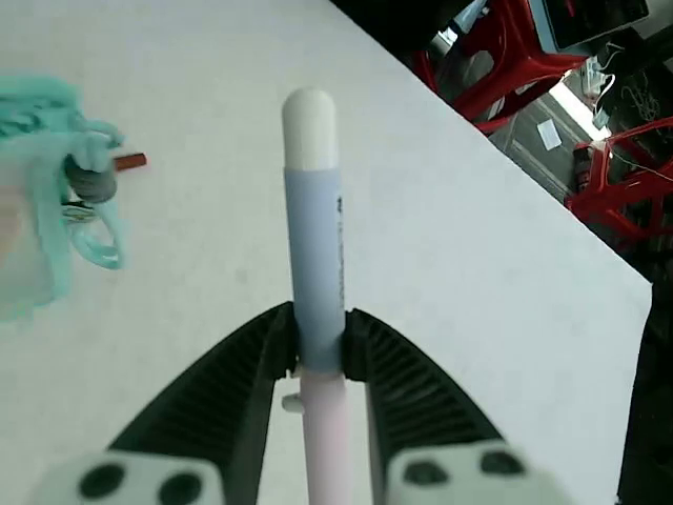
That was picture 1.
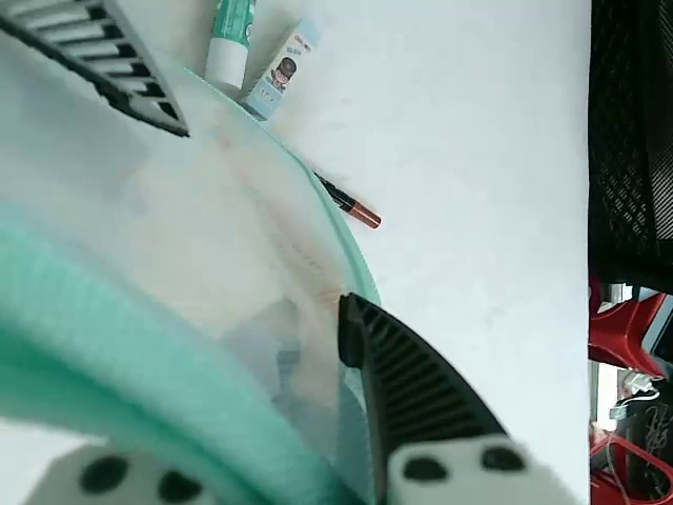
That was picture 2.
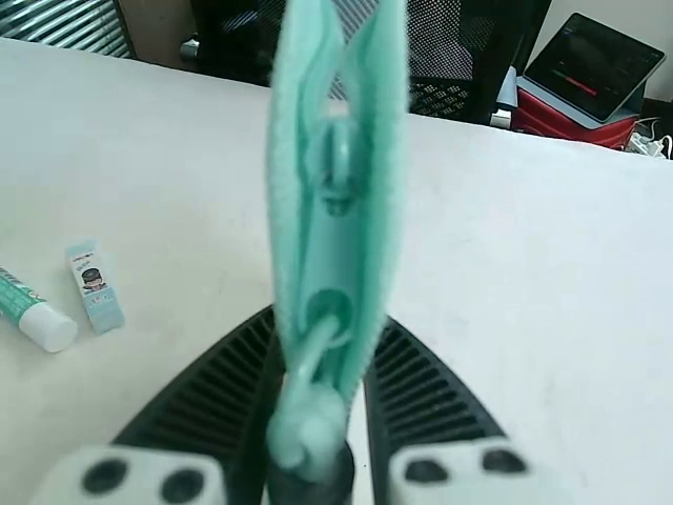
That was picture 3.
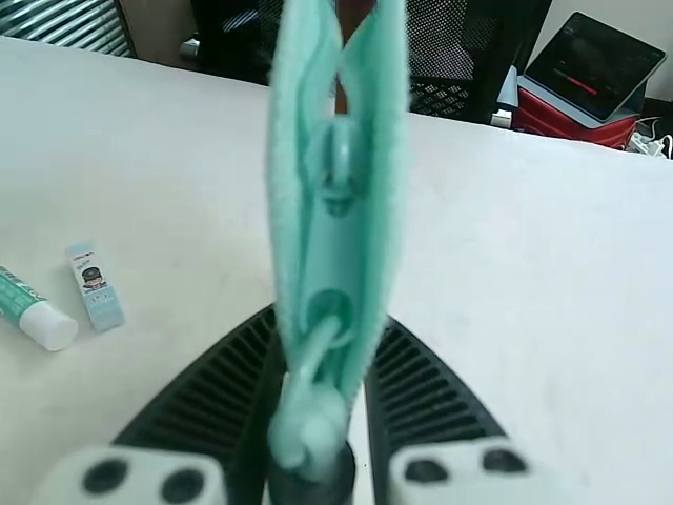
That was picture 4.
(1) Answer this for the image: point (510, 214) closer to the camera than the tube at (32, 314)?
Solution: nope
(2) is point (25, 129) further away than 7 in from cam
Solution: yep
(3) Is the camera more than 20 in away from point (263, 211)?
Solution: nope
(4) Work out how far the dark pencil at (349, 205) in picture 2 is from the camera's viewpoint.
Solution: The camera is 12.9 in from the dark pencil at (349, 205) in picture 2.
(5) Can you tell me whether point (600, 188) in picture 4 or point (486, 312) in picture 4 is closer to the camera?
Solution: Looks like point (486, 312) in picture 4.
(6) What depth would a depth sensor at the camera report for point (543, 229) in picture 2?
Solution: Around 17.5 in.
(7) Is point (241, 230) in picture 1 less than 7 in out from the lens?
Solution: nope
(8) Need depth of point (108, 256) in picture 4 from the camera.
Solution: It's about 12.0 in away.
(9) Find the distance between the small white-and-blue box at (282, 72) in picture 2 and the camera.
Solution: Roughly 11.8 in.
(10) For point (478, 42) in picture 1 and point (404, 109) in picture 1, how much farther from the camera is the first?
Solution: Point (478, 42) in picture 1 sits 33.1 in further back.
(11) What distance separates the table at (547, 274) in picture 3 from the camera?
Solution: 13.4 in or so.
